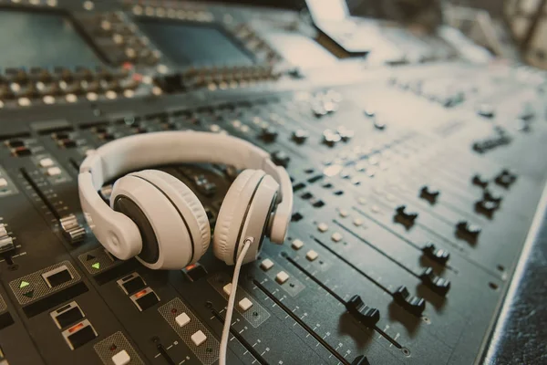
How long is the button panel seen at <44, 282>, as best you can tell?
4.5 centimetres
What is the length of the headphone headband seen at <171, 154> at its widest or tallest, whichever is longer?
18.1 centimetres
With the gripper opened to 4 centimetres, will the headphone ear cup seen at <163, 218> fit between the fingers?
no
